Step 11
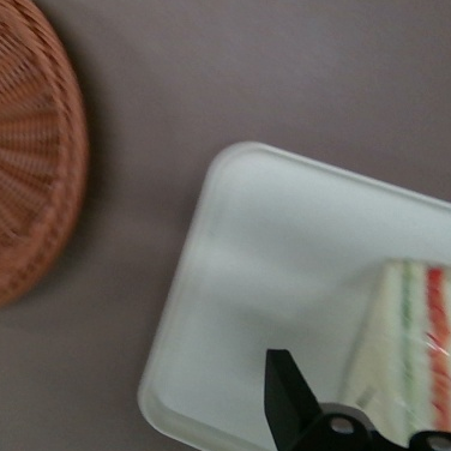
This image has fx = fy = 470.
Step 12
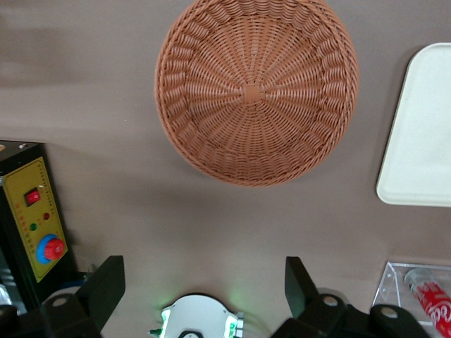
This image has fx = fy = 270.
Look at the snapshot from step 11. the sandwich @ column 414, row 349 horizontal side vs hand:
right
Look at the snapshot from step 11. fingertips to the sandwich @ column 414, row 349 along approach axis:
0.130 m
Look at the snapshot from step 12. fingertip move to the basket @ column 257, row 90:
0.061 m right, 0.134 m up, 0.295 m forward
